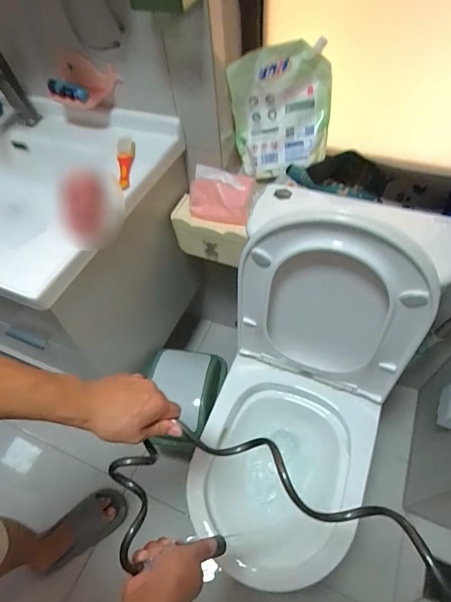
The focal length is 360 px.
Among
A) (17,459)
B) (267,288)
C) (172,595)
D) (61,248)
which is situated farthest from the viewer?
(17,459)

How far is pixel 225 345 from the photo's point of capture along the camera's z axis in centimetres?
158.8

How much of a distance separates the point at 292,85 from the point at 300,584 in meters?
1.057

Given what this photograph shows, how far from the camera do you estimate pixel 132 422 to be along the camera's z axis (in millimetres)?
432

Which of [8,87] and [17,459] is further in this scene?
[17,459]

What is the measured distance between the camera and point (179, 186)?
905 mm

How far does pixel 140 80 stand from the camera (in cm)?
80.1

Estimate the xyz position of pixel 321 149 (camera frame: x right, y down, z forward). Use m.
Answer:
(0.240, -0.376, 0.902)

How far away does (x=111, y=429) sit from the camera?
0.423 m

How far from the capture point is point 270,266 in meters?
0.689

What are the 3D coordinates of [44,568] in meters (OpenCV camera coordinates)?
(-0.487, 0.717, 0.975)

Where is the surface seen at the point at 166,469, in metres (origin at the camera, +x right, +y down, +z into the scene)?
(-0.186, 0.526, 1.133)

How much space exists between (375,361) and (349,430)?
0.762 feet

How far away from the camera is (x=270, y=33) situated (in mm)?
1010

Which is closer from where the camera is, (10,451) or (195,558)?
(195,558)

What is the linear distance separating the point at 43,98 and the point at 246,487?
110.3 centimetres

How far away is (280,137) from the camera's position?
3.020 feet

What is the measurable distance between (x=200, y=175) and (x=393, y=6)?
649 millimetres

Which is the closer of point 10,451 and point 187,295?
point 187,295

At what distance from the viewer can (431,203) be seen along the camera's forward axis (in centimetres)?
82.5

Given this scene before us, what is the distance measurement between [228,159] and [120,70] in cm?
34.6

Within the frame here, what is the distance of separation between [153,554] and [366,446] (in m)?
0.591

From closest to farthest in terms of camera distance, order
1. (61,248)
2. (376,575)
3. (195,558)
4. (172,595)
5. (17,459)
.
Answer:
(172,595), (195,558), (61,248), (376,575), (17,459)
